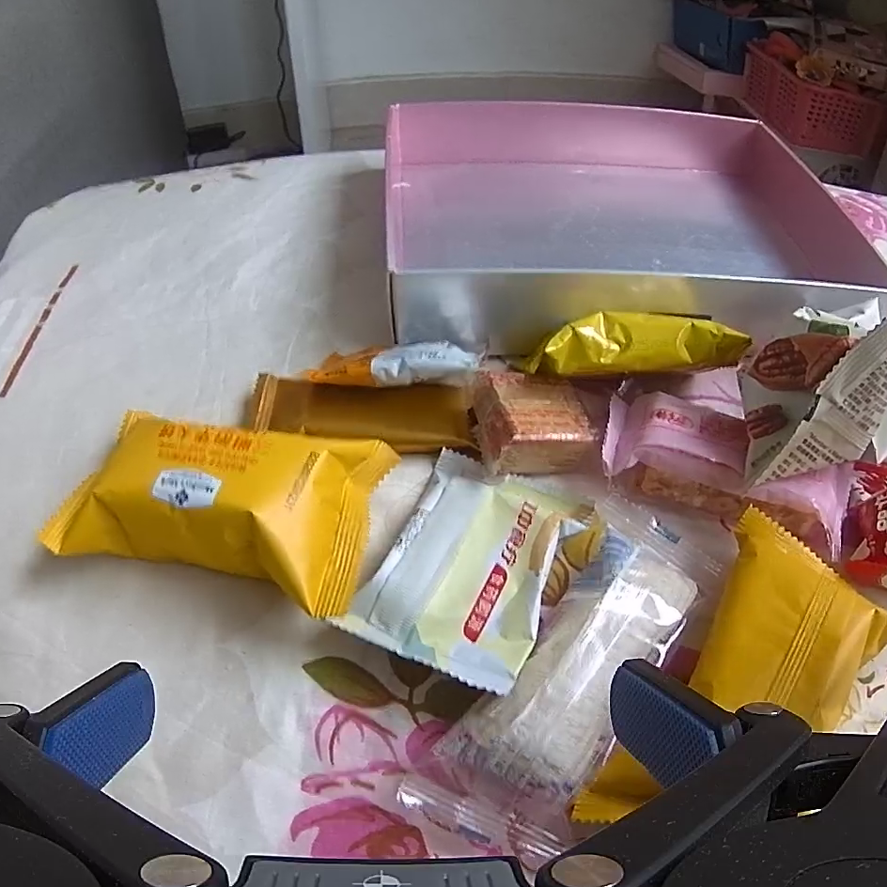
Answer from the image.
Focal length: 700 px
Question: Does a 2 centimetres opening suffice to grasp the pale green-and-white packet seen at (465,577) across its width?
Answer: No.

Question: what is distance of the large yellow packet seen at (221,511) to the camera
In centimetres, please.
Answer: About 21.4 centimetres.

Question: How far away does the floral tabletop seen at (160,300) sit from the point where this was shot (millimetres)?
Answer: About 344 millimetres.

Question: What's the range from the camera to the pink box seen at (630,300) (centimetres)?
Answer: About 27.2 centimetres.

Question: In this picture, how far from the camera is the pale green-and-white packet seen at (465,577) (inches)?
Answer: About 8.8 inches.

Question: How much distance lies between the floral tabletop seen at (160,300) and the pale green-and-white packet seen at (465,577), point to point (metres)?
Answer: About 0.228 metres.

